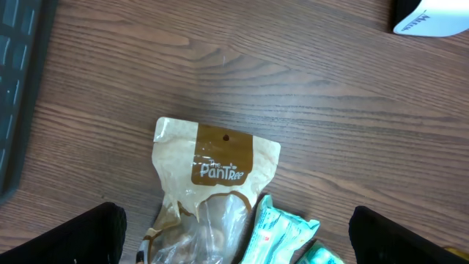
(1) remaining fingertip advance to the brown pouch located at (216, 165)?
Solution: 0.141 meters
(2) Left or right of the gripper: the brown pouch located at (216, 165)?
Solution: left
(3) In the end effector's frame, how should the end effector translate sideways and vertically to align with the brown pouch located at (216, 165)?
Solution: left by 0.019 meters, down by 0.070 meters
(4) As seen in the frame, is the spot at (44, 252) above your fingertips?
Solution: no
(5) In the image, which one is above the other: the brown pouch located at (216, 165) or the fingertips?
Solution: the brown pouch located at (216, 165)
